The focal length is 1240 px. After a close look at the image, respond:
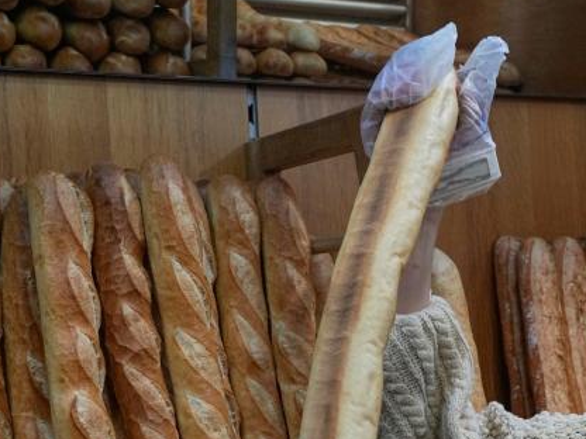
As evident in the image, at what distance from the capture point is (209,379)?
186 centimetres

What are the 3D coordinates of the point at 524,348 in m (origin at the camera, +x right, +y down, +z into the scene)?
(0.47, 0.26, 2.48)

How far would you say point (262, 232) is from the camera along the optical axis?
2.06m

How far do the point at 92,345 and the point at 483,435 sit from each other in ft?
2.01

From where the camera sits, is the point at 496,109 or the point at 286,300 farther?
the point at 496,109

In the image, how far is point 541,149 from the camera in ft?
8.88

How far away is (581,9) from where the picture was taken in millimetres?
2530

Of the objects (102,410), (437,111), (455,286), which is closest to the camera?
(437,111)

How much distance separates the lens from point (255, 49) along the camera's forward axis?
90.5 inches

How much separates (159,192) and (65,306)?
0.83 feet

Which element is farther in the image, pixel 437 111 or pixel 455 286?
pixel 455 286

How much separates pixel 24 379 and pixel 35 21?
60cm

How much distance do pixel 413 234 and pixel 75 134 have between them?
988mm

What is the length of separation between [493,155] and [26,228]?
2.50 ft

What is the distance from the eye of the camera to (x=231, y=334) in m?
1.97

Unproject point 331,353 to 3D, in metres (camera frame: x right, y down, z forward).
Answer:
(0.04, 0.14, 1.33)

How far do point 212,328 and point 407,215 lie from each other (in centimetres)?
62

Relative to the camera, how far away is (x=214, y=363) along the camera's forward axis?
1884 mm

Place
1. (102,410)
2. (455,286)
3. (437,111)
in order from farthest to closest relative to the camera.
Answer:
1. (455,286)
2. (102,410)
3. (437,111)

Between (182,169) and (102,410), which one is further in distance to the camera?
(182,169)

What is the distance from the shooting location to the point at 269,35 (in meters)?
2.29

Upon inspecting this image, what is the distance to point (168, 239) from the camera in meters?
1.94

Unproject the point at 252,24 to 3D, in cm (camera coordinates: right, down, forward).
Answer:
(-7, -35, 227)
